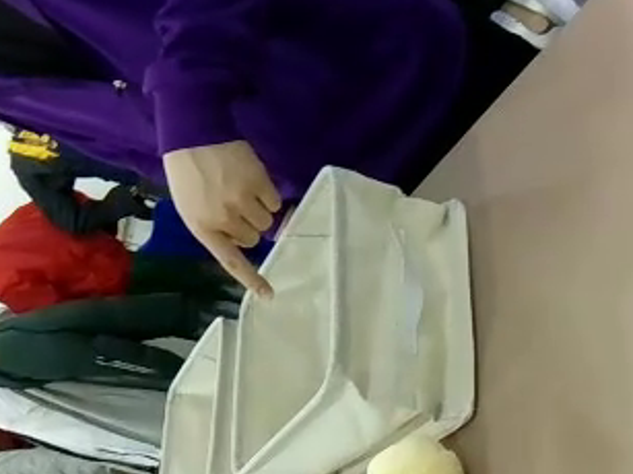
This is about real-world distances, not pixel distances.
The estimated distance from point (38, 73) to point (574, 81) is 59cm.
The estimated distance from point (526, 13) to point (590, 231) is 178cm.
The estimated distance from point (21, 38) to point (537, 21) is 168cm.
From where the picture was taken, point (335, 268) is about 58cm away.
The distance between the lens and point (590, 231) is 51cm.
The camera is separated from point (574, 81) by 57cm.
